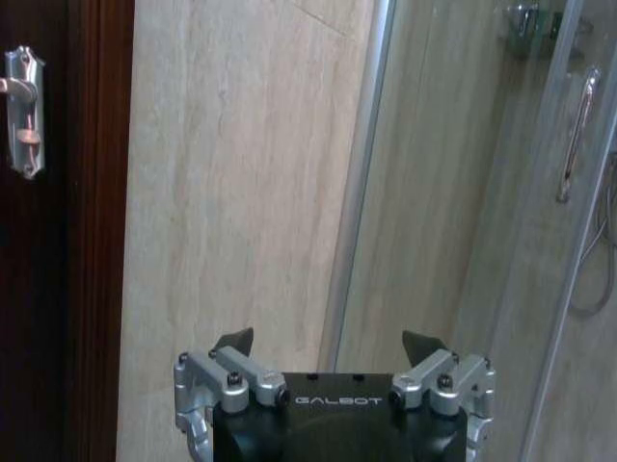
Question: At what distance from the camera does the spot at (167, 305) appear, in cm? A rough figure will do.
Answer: 58 cm

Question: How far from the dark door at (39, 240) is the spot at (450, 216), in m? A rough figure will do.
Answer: 0.76 m

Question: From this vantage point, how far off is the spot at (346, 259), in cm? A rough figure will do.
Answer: 81 cm

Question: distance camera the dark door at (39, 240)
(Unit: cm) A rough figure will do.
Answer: 53 cm

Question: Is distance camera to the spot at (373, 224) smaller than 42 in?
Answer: yep

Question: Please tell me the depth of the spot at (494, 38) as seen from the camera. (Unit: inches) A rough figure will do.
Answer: 23 in

